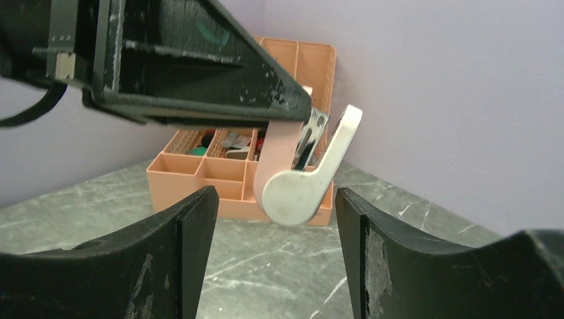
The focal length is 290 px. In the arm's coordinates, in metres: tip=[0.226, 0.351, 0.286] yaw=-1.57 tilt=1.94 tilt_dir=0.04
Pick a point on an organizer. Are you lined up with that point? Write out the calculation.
Organizer: at (181, 172)
Where the gripper would land, going straight down: (276, 194)
Offset right in the picture ≈ -0.172 m
Offset up in the picture ≈ 0.337 m
Picture right, in the arm's axes = (cos(yaw), sin(yaw)) = (cos(-1.57), sin(-1.57)) = (0.001, -1.000)
Picture up, in the arm's axes = (-sin(yaw), cos(yaw)) = (1.000, 0.001)
Move = offset right × picture right + offset up × picture up = -0.172 × (0.001, -1.000) + 0.337 × (1.000, 0.001) = (0.337, 0.172) m
Goal = tip + move = (0.226, 0.351) + (0.337, 0.172) = (0.563, 0.523) m
Length of the move = √(0.337² + 0.172²) = 0.378 m
Lined up (within 0.02 m)? 0.378 ≥ 0.02, so no
